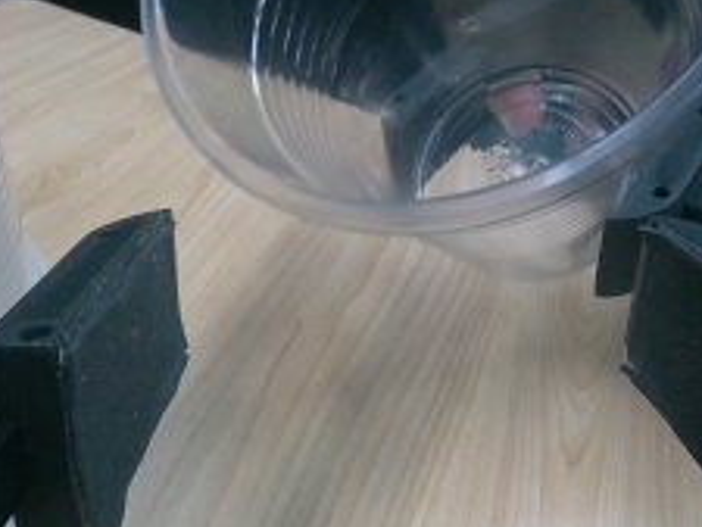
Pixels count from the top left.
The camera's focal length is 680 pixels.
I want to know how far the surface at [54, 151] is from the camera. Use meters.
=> 0.38 m.
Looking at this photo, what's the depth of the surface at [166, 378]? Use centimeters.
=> 10 cm.
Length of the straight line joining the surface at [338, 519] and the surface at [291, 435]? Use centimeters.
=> 4 cm.
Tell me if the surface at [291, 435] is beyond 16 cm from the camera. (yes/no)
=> Yes.
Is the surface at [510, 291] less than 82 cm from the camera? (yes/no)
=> Yes.
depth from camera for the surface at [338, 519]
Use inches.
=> 9 in.
